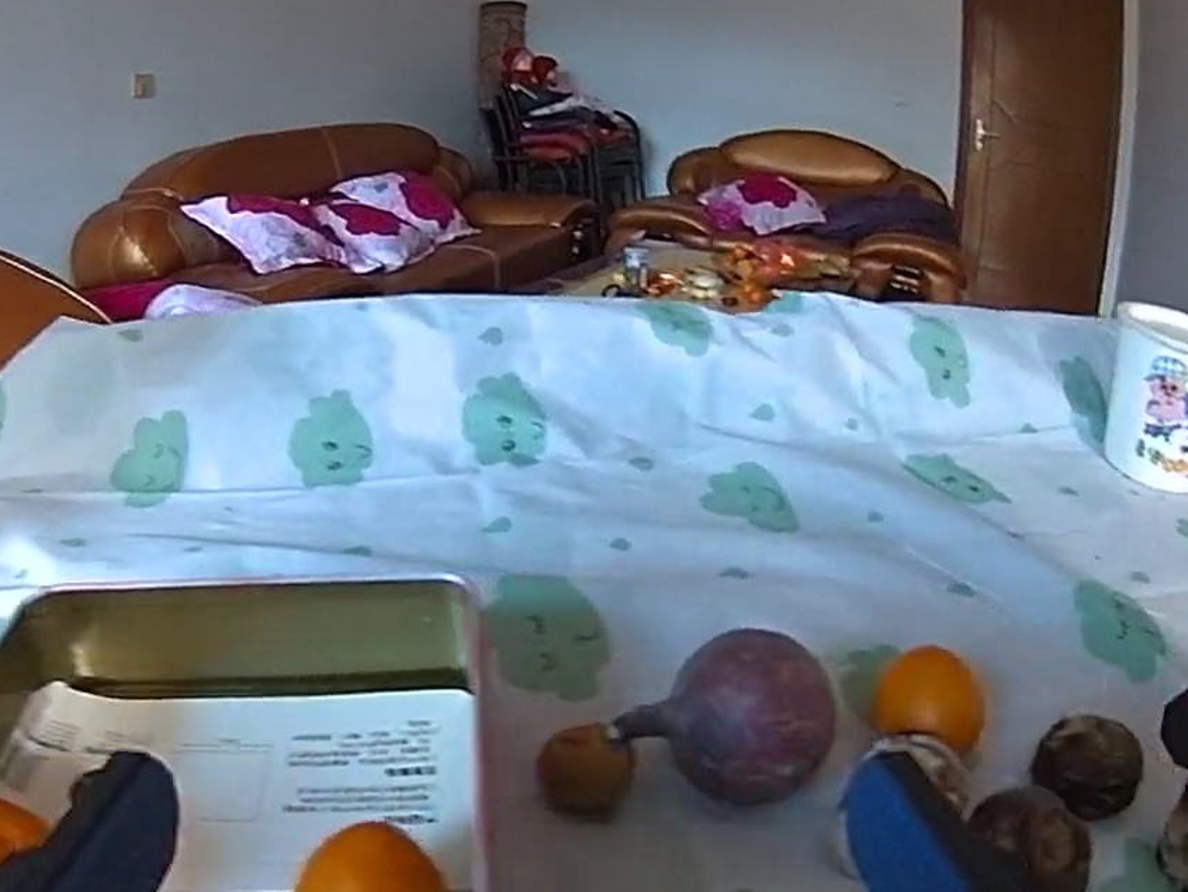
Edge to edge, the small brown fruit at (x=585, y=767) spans 3 cm.
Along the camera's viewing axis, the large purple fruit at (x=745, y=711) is 21 cm out.
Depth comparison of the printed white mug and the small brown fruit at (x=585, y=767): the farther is the printed white mug.
